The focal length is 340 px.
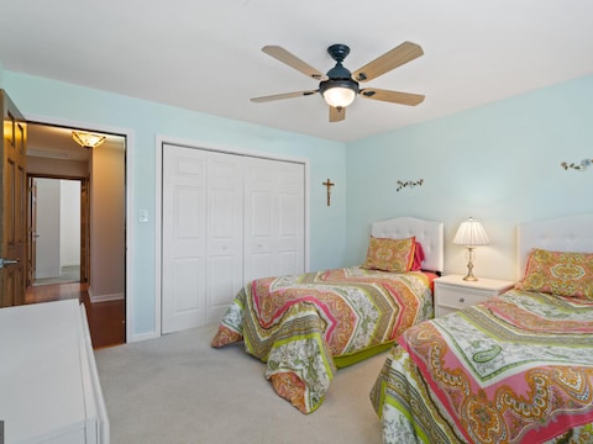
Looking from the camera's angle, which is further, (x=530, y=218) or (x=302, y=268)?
(x=302, y=268)

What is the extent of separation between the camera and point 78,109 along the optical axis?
329 cm

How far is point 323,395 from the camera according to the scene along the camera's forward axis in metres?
2.29

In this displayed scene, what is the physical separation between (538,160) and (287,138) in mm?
2874

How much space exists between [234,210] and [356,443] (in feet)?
9.57

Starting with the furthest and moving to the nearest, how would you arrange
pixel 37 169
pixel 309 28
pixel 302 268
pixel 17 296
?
pixel 37 169 → pixel 302 268 → pixel 17 296 → pixel 309 28

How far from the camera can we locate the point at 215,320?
13.4ft

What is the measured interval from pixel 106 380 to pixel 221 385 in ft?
2.94

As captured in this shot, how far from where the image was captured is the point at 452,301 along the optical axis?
3.13 metres

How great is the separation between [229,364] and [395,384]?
1672mm

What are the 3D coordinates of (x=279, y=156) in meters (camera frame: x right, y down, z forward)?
(-0.20, -0.86, 4.49)

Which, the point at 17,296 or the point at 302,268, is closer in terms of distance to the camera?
the point at 17,296

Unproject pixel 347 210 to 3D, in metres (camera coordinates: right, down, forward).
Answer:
(0.78, -0.17, 5.07)

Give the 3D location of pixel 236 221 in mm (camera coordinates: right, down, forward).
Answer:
(-706, -7, 4228)

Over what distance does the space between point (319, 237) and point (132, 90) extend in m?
2.81

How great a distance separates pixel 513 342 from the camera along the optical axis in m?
1.55

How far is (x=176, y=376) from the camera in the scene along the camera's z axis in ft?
9.06

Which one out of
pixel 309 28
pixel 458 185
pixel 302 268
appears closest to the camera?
pixel 309 28

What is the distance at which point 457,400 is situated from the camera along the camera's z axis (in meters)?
1.49

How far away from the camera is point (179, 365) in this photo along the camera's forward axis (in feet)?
9.69

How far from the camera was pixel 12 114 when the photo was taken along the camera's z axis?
2.45 m

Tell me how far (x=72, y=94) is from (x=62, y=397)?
10.4 ft

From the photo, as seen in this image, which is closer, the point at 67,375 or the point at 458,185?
the point at 67,375
